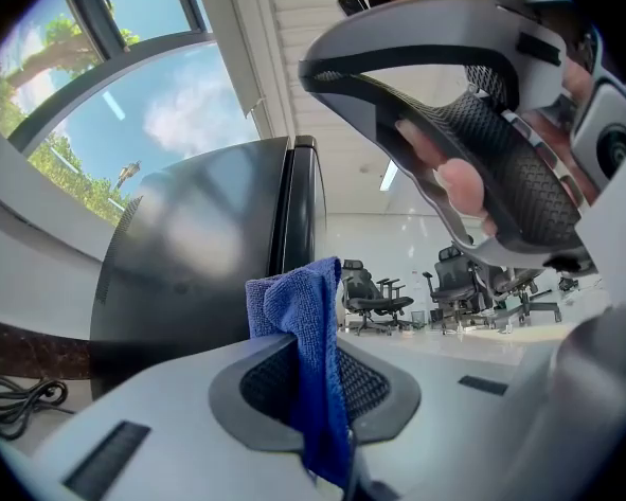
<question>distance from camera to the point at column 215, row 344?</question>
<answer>0.12 m.</answer>
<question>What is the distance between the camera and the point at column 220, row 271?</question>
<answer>0.14 m.</answer>
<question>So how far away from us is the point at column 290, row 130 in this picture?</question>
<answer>2.10 m.</answer>
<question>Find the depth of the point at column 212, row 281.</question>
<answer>0.14 m.</answer>
